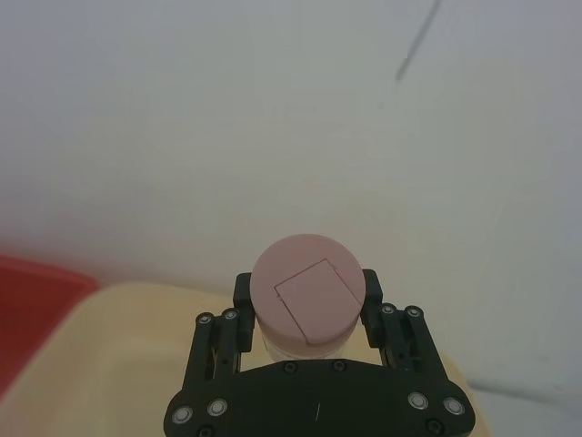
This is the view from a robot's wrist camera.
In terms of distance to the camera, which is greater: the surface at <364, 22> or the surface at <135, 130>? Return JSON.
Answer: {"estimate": "surface at <135, 130>"}
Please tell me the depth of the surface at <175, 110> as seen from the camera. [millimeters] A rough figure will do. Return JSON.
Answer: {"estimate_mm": 282}
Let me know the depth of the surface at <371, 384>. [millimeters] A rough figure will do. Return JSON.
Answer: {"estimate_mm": 108}
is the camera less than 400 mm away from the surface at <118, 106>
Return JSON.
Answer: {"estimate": true}
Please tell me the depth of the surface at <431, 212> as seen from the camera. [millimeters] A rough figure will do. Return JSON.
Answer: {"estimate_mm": 308}
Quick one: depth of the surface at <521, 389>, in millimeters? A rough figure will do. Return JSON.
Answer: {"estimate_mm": 388}
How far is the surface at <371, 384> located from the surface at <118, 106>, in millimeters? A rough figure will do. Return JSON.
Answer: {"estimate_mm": 279}
